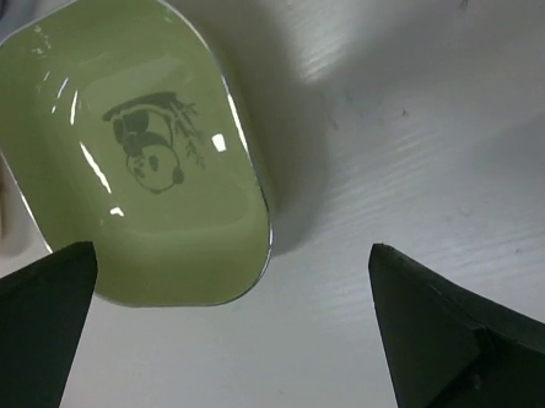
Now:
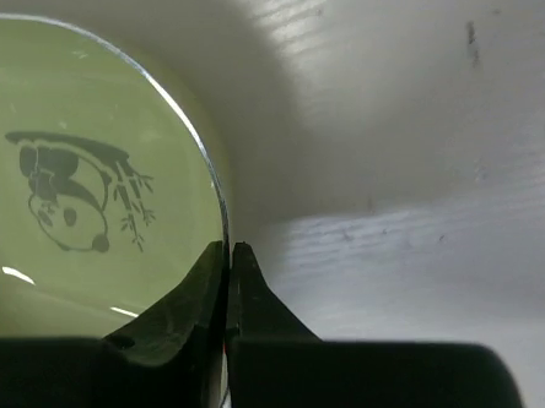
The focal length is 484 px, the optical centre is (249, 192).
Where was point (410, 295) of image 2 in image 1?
[392, 168]
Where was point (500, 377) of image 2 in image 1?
on the gripper
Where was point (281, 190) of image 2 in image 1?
[285, 94]
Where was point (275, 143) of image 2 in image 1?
[276, 57]
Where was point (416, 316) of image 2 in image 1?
[400, 187]
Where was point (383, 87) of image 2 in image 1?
out of view
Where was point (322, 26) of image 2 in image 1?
out of view
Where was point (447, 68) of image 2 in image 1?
out of view
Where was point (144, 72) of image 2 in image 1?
[183, 17]
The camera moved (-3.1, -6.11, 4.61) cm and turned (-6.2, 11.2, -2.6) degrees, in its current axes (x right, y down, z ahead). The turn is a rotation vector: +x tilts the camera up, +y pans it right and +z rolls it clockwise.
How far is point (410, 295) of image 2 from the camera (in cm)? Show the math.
Same point in image 1: (392, 168)
Lens distortion: small
Corrected for the turn = (392, 168) rotated by (6.2, -11.2, 2.6) degrees = (297, 121)
Shift in y = 121 - 295 = -174 px
Pixels from centre = 121 - 192 = -71 px
Depth = (focal length * move down - pixels from centre * move ahead) / shift = (484 * (-6.11) - (-71) * 4.61) / (-174) = (-2957.24 - (-327.31)) / (-174) = -2629.93 / (-174) = 15.1 cm
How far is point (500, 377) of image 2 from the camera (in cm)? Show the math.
Same point in image 1: it moves with the camera, so can't triangulate
Estimated depth ~ 3.3 cm
